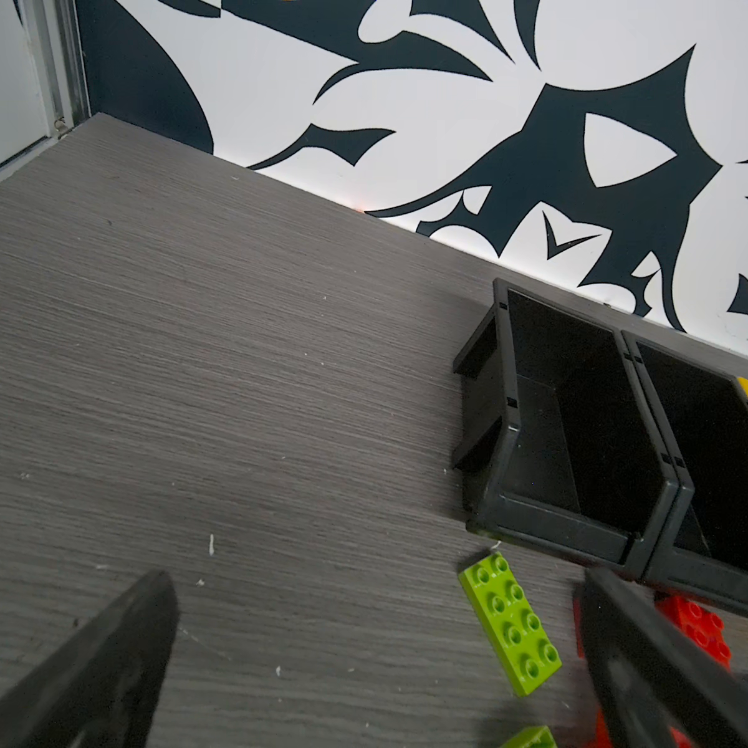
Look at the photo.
the studs-up green brick at (x=525, y=650) est. width	3.1 cm
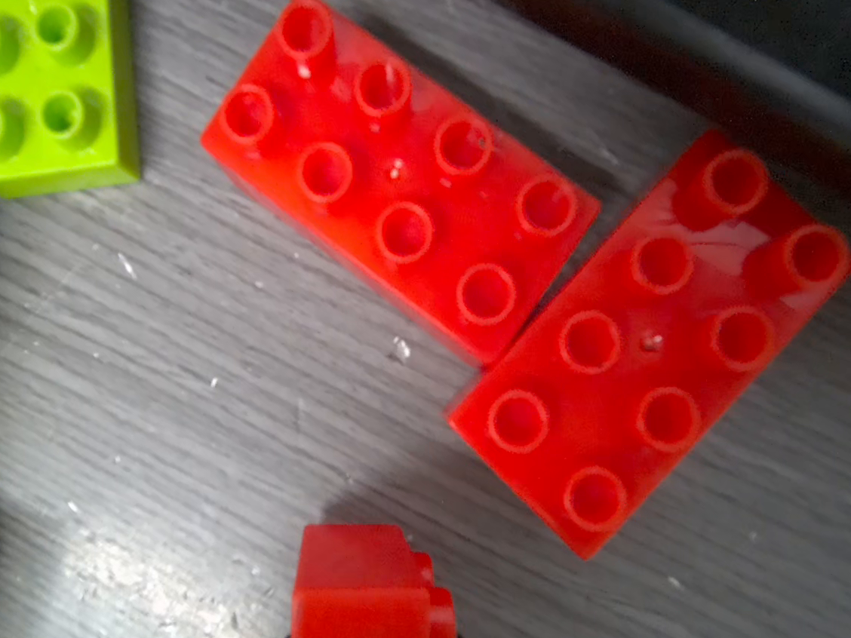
the red block at (x=719, y=267) est. width	3.1 cm
